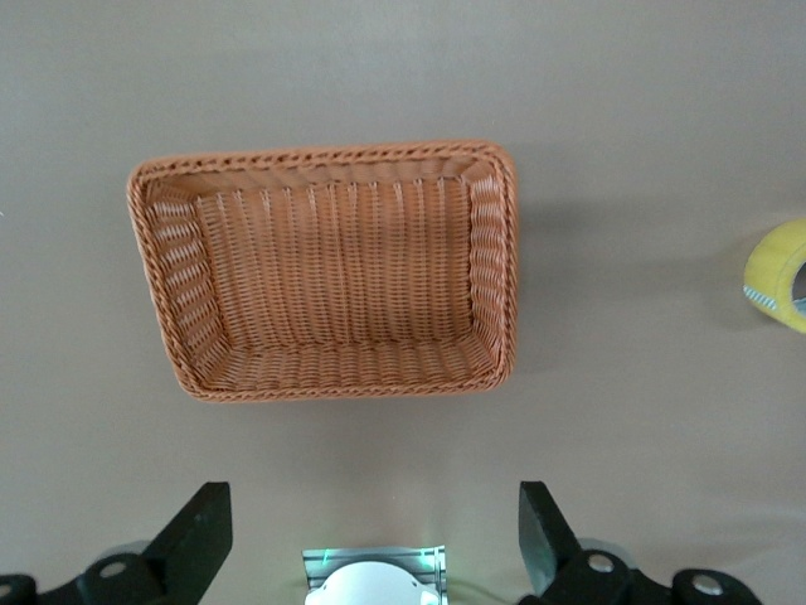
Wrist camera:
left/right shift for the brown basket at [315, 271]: 3.4 in left.
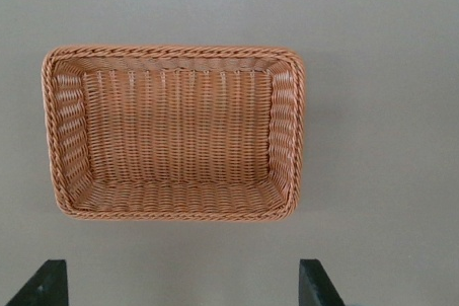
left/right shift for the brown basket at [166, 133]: 2.1 in left.
